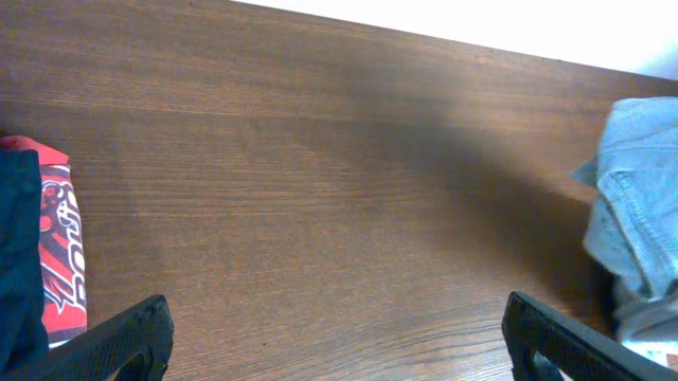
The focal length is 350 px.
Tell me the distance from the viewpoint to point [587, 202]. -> Approximately 50.9 centimetres.
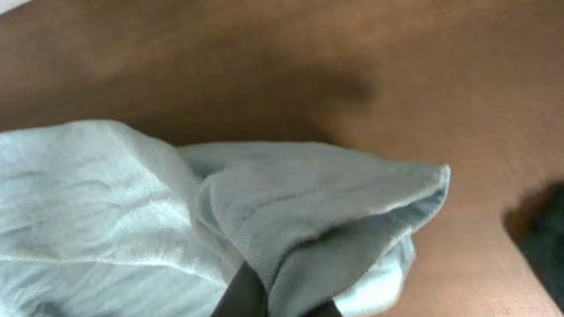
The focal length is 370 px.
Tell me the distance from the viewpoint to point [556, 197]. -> Approximately 25.4 centimetres.
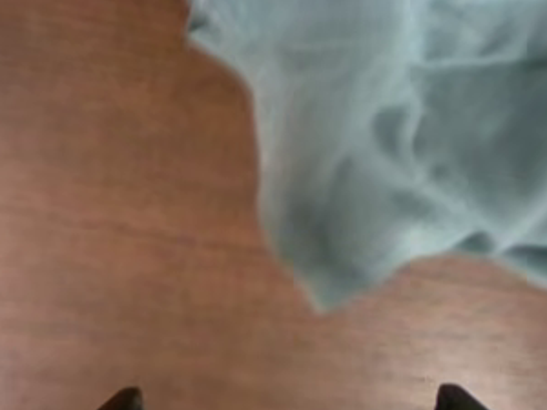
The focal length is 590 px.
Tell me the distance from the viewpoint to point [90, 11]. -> Approximately 12.5 centimetres.
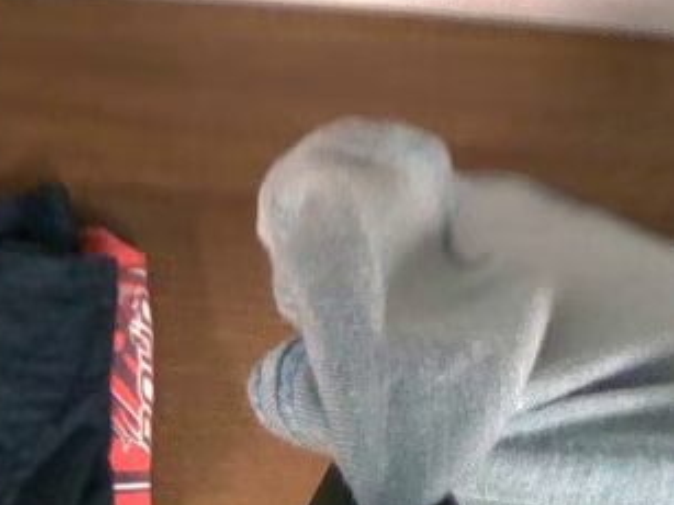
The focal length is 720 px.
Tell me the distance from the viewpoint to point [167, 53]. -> Approximately 51.7 centimetres.
